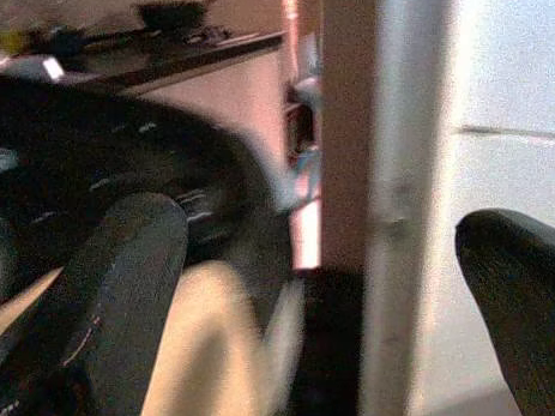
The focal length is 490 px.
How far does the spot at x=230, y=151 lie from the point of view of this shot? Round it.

30cm.

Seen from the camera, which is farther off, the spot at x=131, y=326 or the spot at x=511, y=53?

The spot at x=511, y=53.

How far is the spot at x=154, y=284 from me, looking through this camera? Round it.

8cm.

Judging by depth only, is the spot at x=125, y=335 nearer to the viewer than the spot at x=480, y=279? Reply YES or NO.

YES.

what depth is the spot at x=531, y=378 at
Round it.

8cm.

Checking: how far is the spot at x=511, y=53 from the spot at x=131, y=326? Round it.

30cm.

